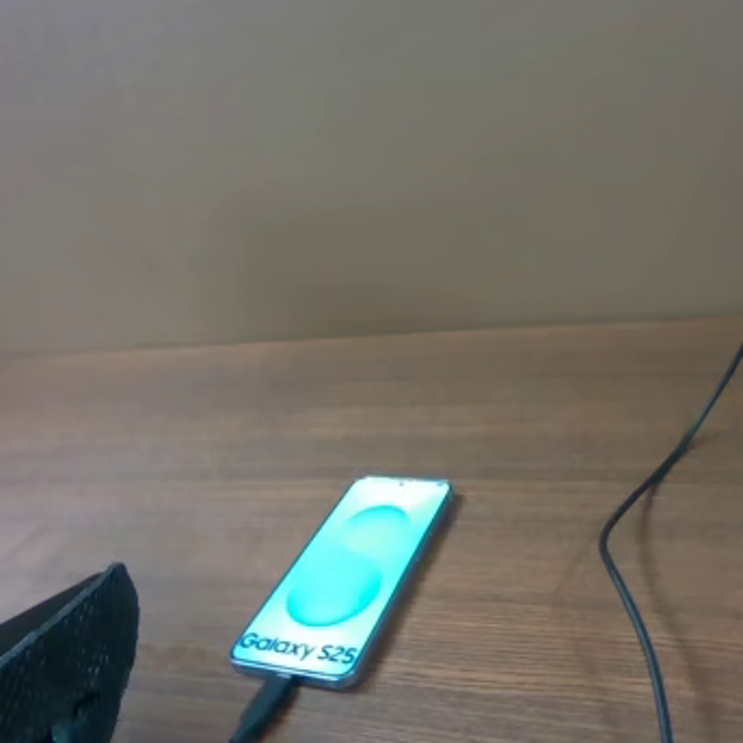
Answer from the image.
Can you see if the phone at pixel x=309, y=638 is left of the fingertips?
A. Yes
B. No

A

in the cam frame, jaws up or down toward the phone
A. down
B. up

A

Approach-axis distance from fingertips to the phone, please.
A. 17.3 cm
B. 2.5 cm
C. 4.8 cm
D. 9.1 cm

A

